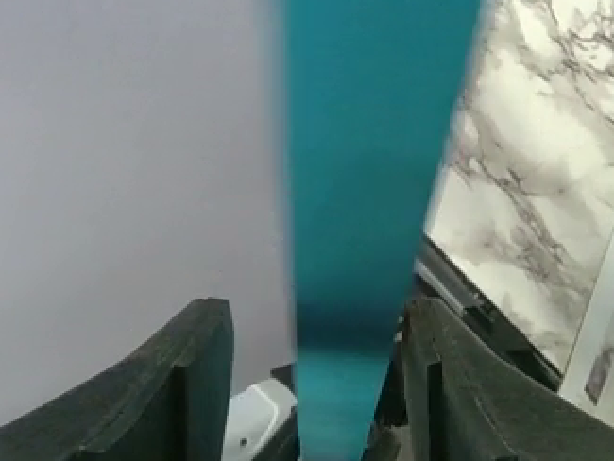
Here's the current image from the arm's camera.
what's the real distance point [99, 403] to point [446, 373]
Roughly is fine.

approx. 4 cm

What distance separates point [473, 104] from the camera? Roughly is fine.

approx. 49 cm

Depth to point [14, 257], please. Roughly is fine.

approx. 74 cm

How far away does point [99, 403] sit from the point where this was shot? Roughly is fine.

approx. 9 cm

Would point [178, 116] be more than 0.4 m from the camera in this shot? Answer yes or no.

yes

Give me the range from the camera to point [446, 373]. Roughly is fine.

approx. 10 cm

